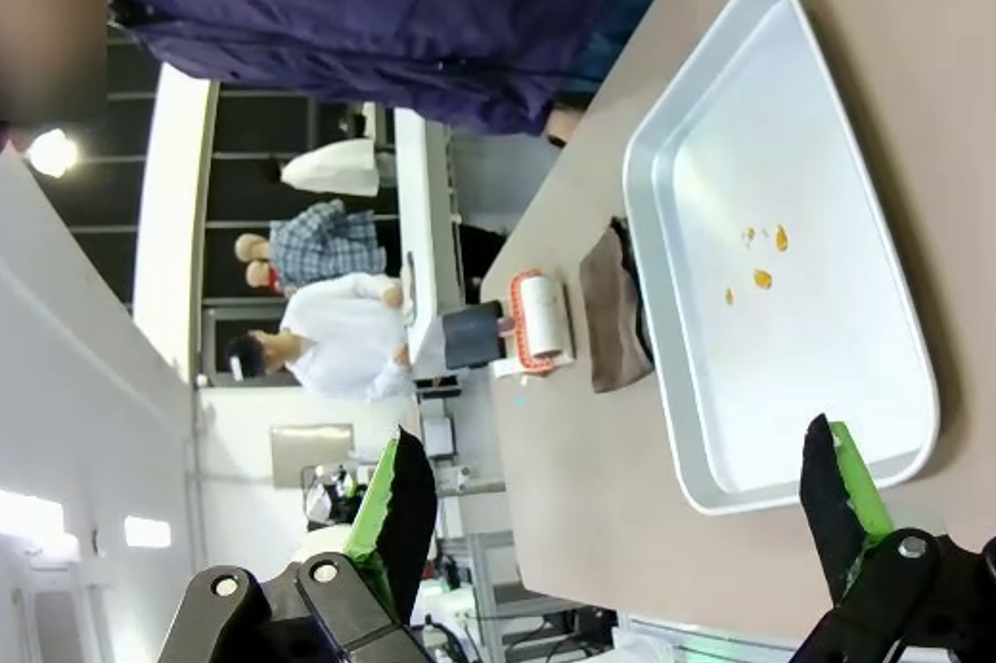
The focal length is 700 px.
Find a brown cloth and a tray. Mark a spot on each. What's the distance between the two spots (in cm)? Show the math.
Brown cloth: at (619, 343), depth ≈ 74.9 cm
Tray: at (744, 158), depth ≈ 54.0 cm
Offset across the image ≈ 19.9 cm
Depth offset = 74.9 - 54.0 = 20.9 cm
Distance = √(offset across the image² + depth offset²) = √(19.9² + 20.9²) = 28.9 cm
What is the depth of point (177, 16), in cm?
71.1
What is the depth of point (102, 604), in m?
2.64
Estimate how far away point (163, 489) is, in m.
4.32
